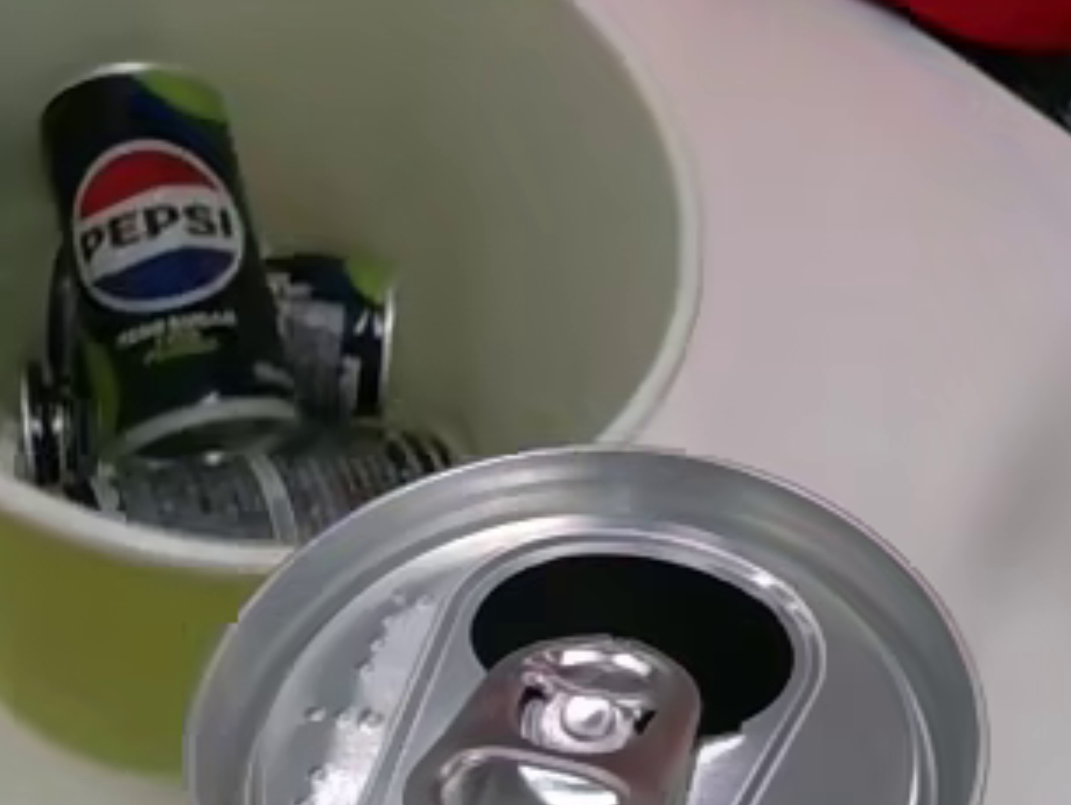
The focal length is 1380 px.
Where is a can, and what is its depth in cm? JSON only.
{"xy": [173, 295], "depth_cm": 35.6}
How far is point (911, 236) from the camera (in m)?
0.690
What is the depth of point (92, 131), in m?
0.367
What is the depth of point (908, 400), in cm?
63.8
